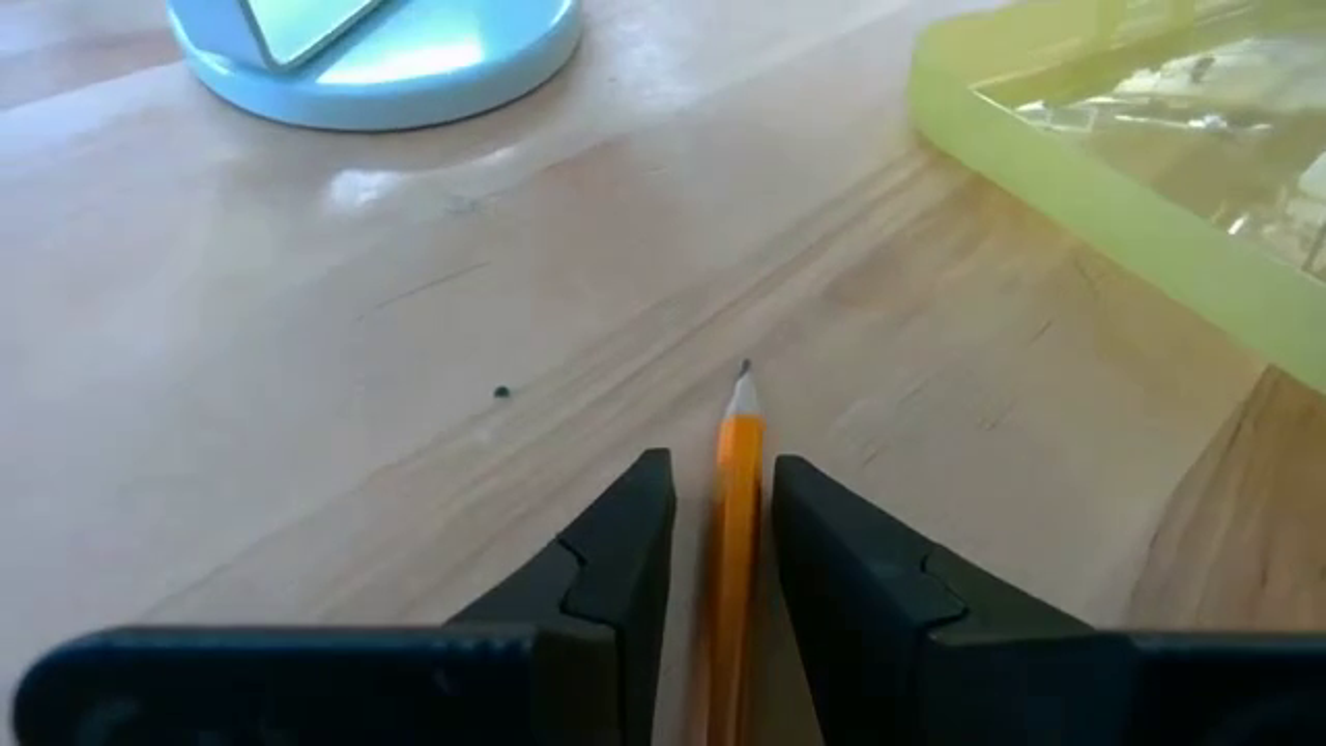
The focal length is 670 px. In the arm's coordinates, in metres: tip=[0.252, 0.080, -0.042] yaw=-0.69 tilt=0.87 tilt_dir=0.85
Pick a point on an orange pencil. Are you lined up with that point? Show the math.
Orange pencil: pixel (742, 423)
Spot straight below the gripper: (730, 495)
Offset right in the image ~ 0.003 m
Offset up in the image ~ 0.013 m
Image right, in the arm's axes = (cos(yaw), sin(yaw)) = (cos(-0.69), sin(-0.69)) = (0.771, -0.637)
Image up, in the arm's axes = (-sin(yaw), cos(yaw)) = (0.637, 0.771)
Move = offset right * image right + offset up * image up = 0.003 * (0.771, -0.637) + 0.013 * (0.637, 0.771) = (0.011, 0.008) m
Goal = tip + move = (0.252, 0.080) + (0.011, 0.008) = (0.263, 0.088) m
Distance to move = sqrt(0.011**2 + 0.008**2) = 0.014 m
Lined up (within 0.02 m)? 0.014 < 0.02, so yes
